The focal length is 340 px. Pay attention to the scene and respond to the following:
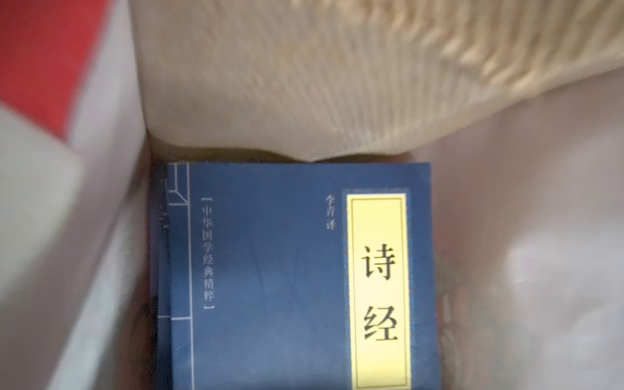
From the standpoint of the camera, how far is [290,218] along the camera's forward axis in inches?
5.93

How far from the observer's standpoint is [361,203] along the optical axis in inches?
6.23

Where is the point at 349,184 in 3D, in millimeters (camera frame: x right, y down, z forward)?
(15, -4, 158)

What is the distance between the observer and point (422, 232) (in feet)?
0.539

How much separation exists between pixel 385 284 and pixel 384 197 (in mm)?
36

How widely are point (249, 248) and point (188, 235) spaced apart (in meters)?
0.027

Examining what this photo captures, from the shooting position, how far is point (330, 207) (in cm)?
15.5

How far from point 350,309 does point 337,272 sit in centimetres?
1.7

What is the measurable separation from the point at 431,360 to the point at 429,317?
19mm

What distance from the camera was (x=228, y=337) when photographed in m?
0.140

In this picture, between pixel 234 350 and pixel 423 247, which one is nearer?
pixel 234 350

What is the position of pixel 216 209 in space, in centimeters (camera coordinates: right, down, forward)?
(-4.2, 0.6, 14.5)

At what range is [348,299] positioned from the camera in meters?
0.153

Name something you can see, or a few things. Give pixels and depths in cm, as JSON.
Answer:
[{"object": "yellow title label", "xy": [380, 293], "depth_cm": 15.7}]

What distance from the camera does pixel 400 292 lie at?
159mm

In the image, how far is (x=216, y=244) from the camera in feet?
0.470
